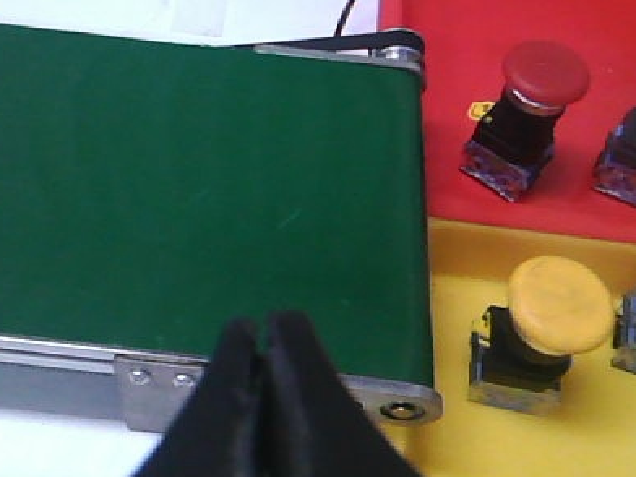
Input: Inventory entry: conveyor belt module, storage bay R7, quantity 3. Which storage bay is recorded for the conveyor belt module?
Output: The recorded storage bay is R7.
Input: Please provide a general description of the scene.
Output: A green conveyor-like belt with metal edging occupies the left side of the view. To its right are a red surface and a yellow surface, on which objects with dark bodies stand, some with red or yellow rounded caps. A blurred dark shape, probably part of the gripper, appears at the bottom.
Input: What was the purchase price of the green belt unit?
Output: The photo cannot show its price.
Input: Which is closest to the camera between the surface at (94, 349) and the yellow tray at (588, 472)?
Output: the surface at (94, 349)
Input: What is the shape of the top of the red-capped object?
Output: Round and domed.
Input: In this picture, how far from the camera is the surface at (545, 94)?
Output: 35.3 centimetres
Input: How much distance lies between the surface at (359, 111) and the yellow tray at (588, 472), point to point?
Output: 17.4 centimetres
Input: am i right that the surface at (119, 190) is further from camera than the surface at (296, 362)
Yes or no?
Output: yes
